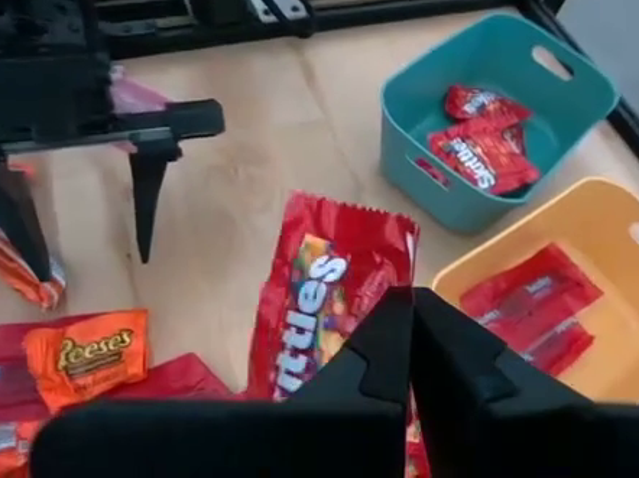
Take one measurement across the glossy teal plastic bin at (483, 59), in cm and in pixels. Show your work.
True size ≈ 16.2 cm
Edges: (420, 58), (548, 175)
Size in the image = √((548 − 420)² + (175 − 58)²) = 173 px
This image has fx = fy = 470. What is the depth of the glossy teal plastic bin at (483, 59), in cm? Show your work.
Distance from the camera = focal length × true size / size in the image = 470 × 16.2 / 173 = 44.0 cm
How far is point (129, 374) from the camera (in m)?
0.296
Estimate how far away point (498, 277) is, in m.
0.378
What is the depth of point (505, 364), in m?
0.068
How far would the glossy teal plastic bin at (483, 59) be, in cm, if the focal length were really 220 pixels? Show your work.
Distance from the camera = focal length × true size / size in the image = 220 × 16.2 / 173 = 20.6 cm
